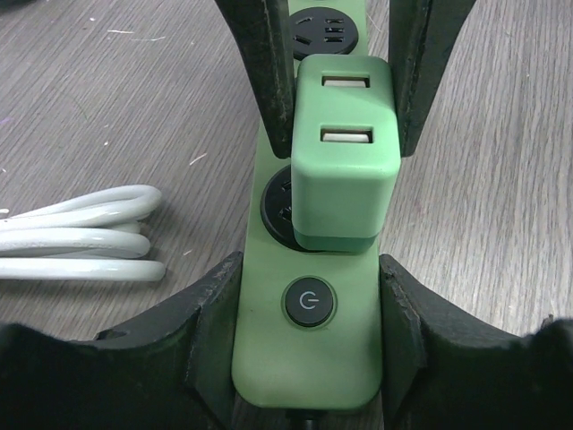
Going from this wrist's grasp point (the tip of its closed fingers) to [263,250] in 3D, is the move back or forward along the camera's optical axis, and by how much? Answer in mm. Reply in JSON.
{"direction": "back", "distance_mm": 19}

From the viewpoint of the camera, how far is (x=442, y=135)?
0.599 feet

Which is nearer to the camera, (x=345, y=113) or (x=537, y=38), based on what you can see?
(x=345, y=113)

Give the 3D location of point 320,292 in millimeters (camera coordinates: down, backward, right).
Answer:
(24, -120, 11)

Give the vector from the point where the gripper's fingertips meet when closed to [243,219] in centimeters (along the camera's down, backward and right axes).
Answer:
(-1.7, -2.5, -2.7)

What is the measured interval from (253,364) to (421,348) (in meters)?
0.053

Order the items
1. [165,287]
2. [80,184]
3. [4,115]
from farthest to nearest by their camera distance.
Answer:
[4,115] → [80,184] → [165,287]

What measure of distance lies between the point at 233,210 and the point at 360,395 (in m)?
0.098

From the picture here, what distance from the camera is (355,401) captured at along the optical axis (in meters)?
0.107

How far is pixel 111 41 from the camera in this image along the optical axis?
239 mm

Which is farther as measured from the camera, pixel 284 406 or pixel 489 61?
pixel 489 61

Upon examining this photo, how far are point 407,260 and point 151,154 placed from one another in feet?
0.435

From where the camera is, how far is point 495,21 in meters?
0.214

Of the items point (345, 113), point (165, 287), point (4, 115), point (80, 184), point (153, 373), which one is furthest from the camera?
point (4, 115)

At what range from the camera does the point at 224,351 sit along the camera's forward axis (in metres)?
0.115

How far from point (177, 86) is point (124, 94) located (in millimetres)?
29

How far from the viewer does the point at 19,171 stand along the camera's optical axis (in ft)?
0.660

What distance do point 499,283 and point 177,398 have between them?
127mm

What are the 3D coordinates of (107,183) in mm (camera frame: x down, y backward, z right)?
(-15, -192, -85)

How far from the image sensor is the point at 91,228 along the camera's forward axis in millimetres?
141

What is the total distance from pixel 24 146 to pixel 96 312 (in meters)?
0.105

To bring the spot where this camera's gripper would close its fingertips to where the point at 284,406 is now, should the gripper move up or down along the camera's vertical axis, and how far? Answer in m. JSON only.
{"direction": "down", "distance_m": 0.035}

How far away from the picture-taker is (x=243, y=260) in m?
0.129

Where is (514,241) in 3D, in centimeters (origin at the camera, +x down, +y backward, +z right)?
(1.1, -15.5, 9.5)

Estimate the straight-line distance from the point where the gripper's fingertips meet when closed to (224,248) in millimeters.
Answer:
40

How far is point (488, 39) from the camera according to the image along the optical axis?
20.8cm
